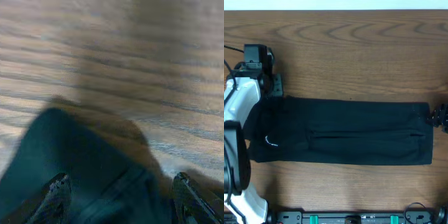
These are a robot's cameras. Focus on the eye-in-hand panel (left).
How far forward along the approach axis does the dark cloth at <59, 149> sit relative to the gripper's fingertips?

Something like 4.1cm.

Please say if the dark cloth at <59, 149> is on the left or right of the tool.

Pretty sure it's left.

